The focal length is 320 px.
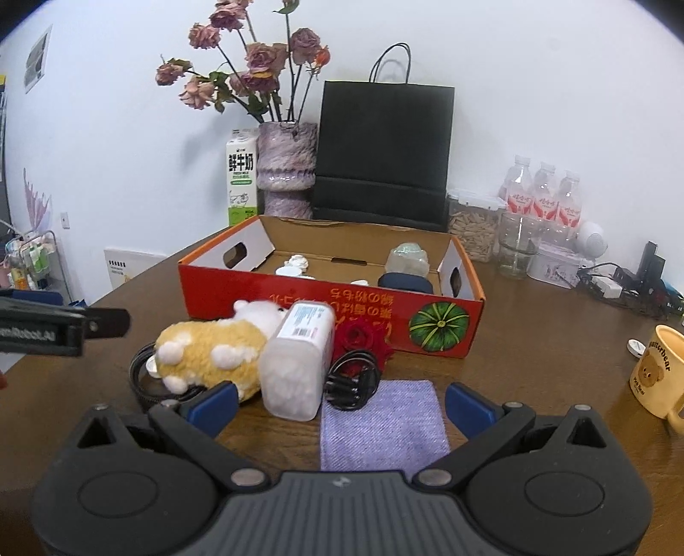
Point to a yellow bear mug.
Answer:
(658, 372)

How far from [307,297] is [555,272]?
1.612 feet

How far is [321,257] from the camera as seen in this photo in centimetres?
53.5

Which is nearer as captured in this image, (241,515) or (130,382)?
(241,515)

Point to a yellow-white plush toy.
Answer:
[210, 355]

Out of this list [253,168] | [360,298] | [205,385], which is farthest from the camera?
[253,168]

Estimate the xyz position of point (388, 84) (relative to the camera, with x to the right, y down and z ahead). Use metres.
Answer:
(0.084, -0.414, 0.475)

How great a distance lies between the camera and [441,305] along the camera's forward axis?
11.38 inches

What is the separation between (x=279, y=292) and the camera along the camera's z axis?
0.314 meters

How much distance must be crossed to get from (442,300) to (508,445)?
229 millimetres

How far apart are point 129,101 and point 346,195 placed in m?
0.881

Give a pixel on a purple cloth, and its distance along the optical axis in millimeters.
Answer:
[383,424], 238 millimeters

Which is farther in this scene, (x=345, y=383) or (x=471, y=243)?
(x=471, y=243)

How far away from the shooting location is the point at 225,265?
40.4 cm

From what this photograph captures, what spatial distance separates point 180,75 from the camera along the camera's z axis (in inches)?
19.04

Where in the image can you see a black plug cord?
[353,379]

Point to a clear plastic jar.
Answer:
[299, 364]

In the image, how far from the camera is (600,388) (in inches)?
10.59

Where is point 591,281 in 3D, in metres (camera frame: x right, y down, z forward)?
(0.525, -0.059, 0.520)

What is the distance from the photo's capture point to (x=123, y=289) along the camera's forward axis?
0.421 metres

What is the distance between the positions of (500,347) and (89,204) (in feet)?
4.897

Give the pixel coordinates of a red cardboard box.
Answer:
(299, 300)

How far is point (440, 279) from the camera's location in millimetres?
484
